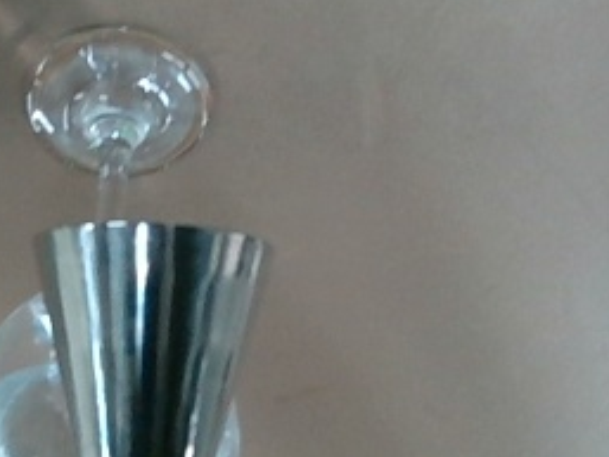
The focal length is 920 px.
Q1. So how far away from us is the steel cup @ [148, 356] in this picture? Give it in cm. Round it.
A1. approx. 14 centimeters

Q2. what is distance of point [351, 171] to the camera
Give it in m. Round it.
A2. approx. 0.38 meters

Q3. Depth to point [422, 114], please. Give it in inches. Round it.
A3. approx. 14 inches

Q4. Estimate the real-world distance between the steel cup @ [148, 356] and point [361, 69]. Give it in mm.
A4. approx. 224 millimeters

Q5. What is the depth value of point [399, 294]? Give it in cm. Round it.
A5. approx. 44 centimeters

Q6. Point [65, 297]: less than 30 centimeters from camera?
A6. yes

